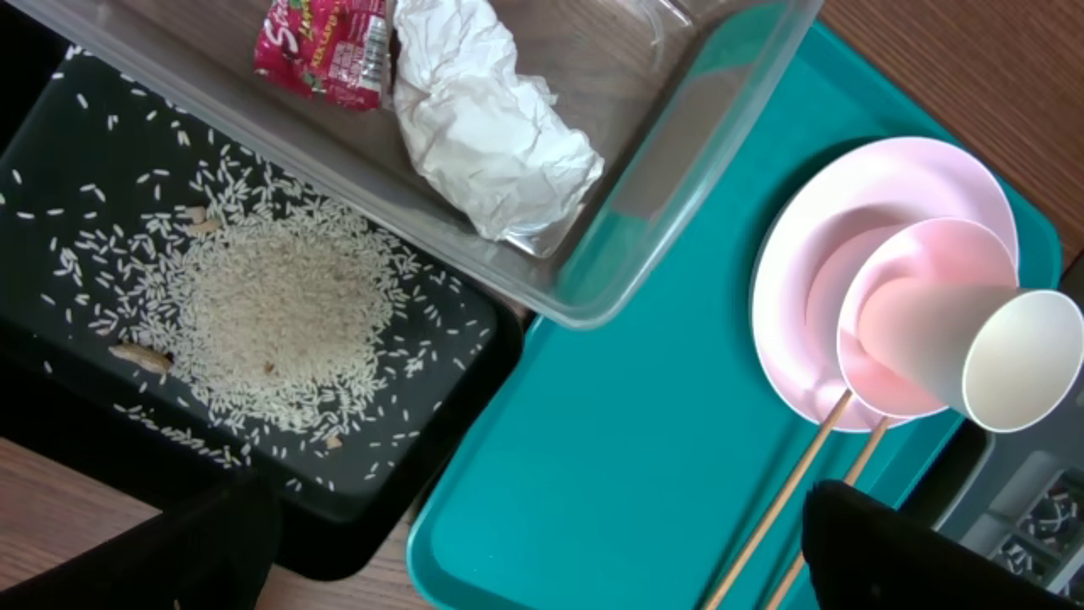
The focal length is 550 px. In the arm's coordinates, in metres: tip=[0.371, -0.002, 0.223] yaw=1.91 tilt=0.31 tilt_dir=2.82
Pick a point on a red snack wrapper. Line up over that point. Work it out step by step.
Red snack wrapper: pixel (322, 44)
Spot straight below the gripper: (465, 281)
Gap right in the image ≈ -0.067 m
Gap up in the image ≈ 0.118 m
Image right, in the arm's axes = (cos(yaw), sin(yaw)) = (cos(1.91), sin(1.91)) = (-0.333, 0.943)
Image up, in the arm's axes = (-sin(yaw), cos(yaw)) = (-0.943, -0.333)
Move = gap right · image right + gap up · image up = -0.067 · (-0.333, 0.943) + 0.118 · (-0.943, -0.333) = (-0.089, -0.102) m
Goal = tip + move = (0.371, -0.002) + (-0.089, -0.102) = (0.282, -0.104) m
Distance to move = √((-0.089)² + (-0.102)²) = 0.135 m
Already lined up (within 0.02 m)? 0.135 ≥ 0.02, so no
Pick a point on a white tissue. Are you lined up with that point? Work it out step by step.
White tissue: pixel (514, 166)
Spot straight below the gripper: (465, 281)
Gap right in the image ≈ 0.021 m
Gap up in the image ≈ 0.062 m
Image right, in the arm's axes = (cos(yaw), sin(yaw)) = (cos(1.91), sin(1.91)) = (-0.333, 0.943)
Image up, in the arm's axes = (-sin(yaw), cos(yaw)) = (-0.943, -0.333)
Move = gap right · image right + gap up · image up = 0.021 · (-0.333, 0.943) + 0.062 · (-0.943, -0.333) = (-0.065, -0.001) m
Goal = tip + move = (0.371, -0.002) + (-0.065, -0.001) = (0.306, -0.003) m
Distance to move = √((-0.065)² + (-0.001)²) = 0.065 m
Lined up (within 0.02 m)? 0.065 ≥ 0.02, so no
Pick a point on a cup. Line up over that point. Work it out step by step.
Cup: pixel (979, 341)
Spot straight below the gripper: (465, 281)
Gap right in the image ≈ 0.246 m
Gap up in the image ≈ -0.019 m
Image right, in the arm's axes = (cos(yaw), sin(yaw)) = (cos(1.91), sin(1.91)) = (-0.333, 0.943)
Image up, in the arm's axes = (-sin(yaw), cos(yaw)) = (-0.943, -0.333)
Move = gap right · image right + gap up · image up = 0.246 · (-0.333, 0.943) + (-0.019) · (-0.943, -0.333) = (-0.064, 0.238) m
Goal = tip + move = (0.371, -0.002) + (-0.064, 0.238) = (0.307, 0.236) m
Distance to move = √((-0.064)² + 0.238²) = 0.246 m
Already lined up (within 0.02 m)? 0.246 ≥ 0.02, so no
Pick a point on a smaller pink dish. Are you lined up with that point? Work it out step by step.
Smaller pink dish: pixel (945, 251)
Spot straight below the gripper: (465, 281)
Gap right in the image ≈ 0.287 m
Gap up in the image ≈ 0.017 m
Image right, in the arm's axes = (cos(yaw), sin(yaw)) = (cos(1.91), sin(1.91)) = (-0.333, 0.943)
Image up, in the arm's axes = (-sin(yaw), cos(yaw)) = (-0.943, -0.333)
Move = gap right · image right + gap up · image up = 0.287 · (-0.333, 0.943) + 0.017 · (-0.943, -0.333) = (-0.112, 0.265) m
Goal = tip + move = (0.371, -0.002) + (-0.112, 0.265) = (0.259, 0.263) m
Distance to move = √((-0.112)² + 0.265²) = 0.288 m
Lined up (within 0.02 m)? 0.288 ≥ 0.02, so no
